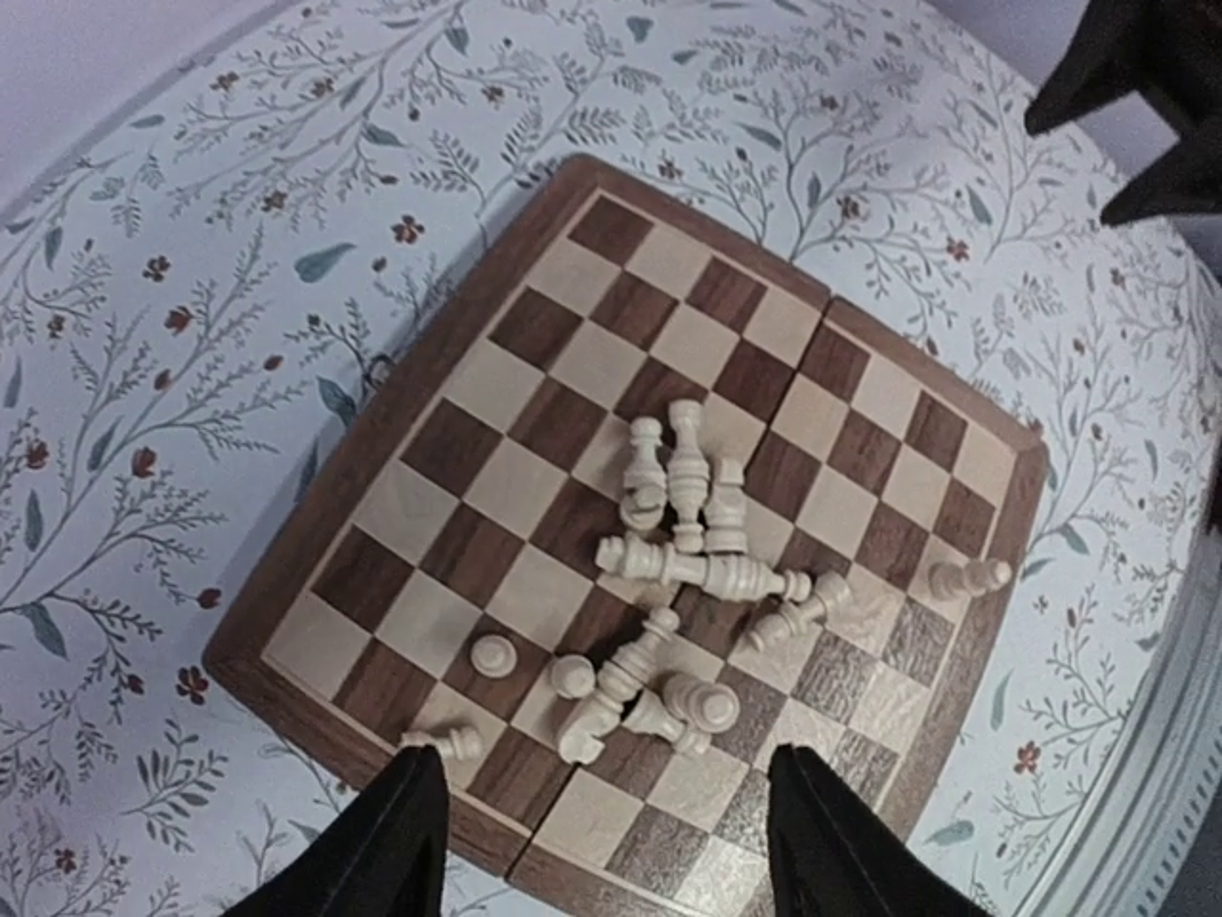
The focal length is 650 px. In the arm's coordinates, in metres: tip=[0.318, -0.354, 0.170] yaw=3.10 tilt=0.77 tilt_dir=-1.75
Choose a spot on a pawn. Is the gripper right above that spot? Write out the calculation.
Pawn: at (951, 581)
Spot straight below the gripper: (560, 709)
Error right in the image ~ 0.160 m
Error up in the image ~ 0.043 m
Image right, in the arm's axes = (cos(yaw), sin(yaw)) = (cos(3.10), sin(3.10)) = (-0.999, 0.042)
Image up, in the arm's axes = (-sin(yaw), cos(yaw)) = (-0.042, -0.999)
Move = error right * image right + error up * image up = 0.160 * (-0.999, 0.042) + 0.043 * (-0.042, -0.999) = (-0.162, -0.036) m
New position = tip + move = (0.318, -0.354) + (-0.162, -0.036) = (0.156, -0.390) m
Length of the move = sqrt((-0.162)**2 + (-0.036)**2) = 0.166 m
Lined up (within 0.02 m)? 0.166 >= 0.02, so no
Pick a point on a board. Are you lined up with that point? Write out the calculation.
Board: at (451, 524)
Spot straight below the gripper: (560, 709)
Error right in the image ~ -0.041 m
Error up in the image ~ 0.068 m
Image right, in the arm's axes = (cos(yaw), sin(yaw)) = (cos(3.10), sin(3.10)) = (-0.999, 0.042)
Image up, in the arm's axes = (-sin(yaw), cos(yaw)) = (-0.042, -0.999)
Move = error right * image right + error up * image up = -0.041 * (-0.999, 0.042) + 0.068 * (-0.042, -0.999) = (0.038, -0.070) m
New position = tip + move = (0.318, -0.354) + (0.038, -0.070) = (0.356, -0.424) m
Length of the move = sqrt(0.038**2 + (-0.070)**2) = 0.080 m
Lined up (within 0.02 m)? 0.080 >= 0.02, so no
